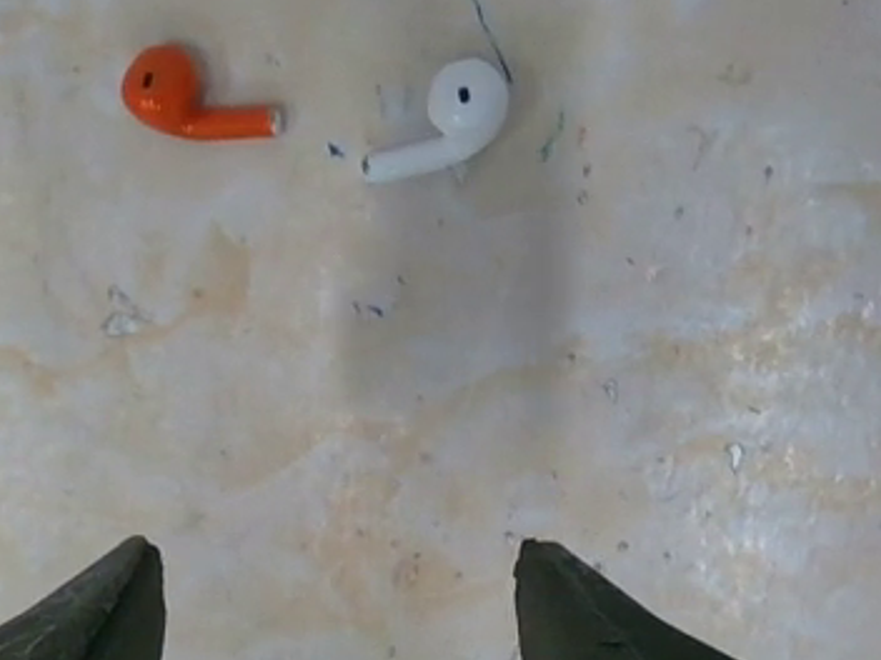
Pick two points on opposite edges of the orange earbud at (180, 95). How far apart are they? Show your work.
Real size ≈ 2.6 cm
Edges: (133, 63), (242, 138)
Apparent size = √((242 − 133)² + (138 − 63)²) = 132 px
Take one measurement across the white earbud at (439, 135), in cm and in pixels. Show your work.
Real size ≈ 2.9 cm
Edges: (402, 178), (499, 67)
Apparent size = √((499 − 402)² + (178 − 67)²) = 147 px
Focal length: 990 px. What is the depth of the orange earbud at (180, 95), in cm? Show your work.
Depth = focal length × real size / apparent size = 990 × 2.6 / 132 = 19.5 cm
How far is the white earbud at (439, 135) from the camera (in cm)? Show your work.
Depth = focal length × real size / apparent size = 990 × 2.9 / 147 = 19.5 cm
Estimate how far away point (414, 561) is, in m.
0.23
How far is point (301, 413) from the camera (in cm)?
22.3
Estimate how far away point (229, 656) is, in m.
0.25
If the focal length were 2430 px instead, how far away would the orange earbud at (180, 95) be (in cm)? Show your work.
Depth = focal length × real size / apparent size = 2430 × 2.6 / 132 = 47.9 cm
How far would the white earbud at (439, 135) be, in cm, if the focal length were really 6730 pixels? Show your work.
Depth = focal length × real size / apparent size = 6730 × 2.9 / 147 = 132.8 cm
